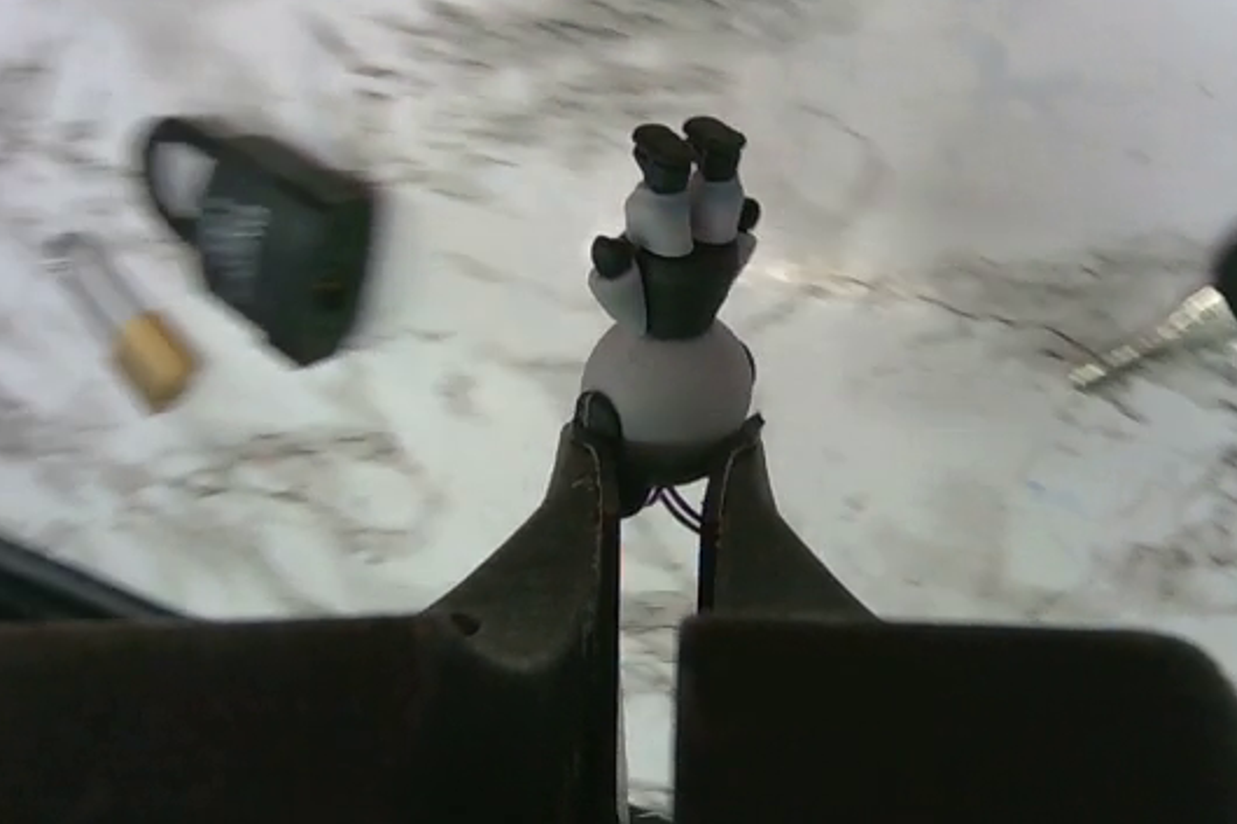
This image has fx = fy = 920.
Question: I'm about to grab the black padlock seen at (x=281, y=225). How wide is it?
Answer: Looks like 0.050 meters.

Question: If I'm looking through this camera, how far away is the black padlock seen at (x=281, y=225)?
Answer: Around 0.252 meters.

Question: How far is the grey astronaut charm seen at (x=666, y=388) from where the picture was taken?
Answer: 0.130 meters.

